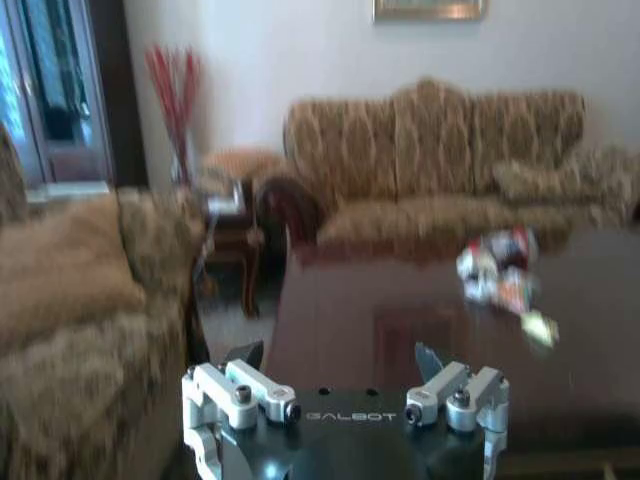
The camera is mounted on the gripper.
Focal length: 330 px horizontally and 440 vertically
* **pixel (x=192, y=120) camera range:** 2.6 m
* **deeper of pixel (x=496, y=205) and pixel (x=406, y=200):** pixel (x=406, y=200)
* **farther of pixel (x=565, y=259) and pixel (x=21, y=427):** pixel (x=565, y=259)
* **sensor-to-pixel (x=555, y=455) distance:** 0.5 m
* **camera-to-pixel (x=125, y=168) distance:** 2.3 m
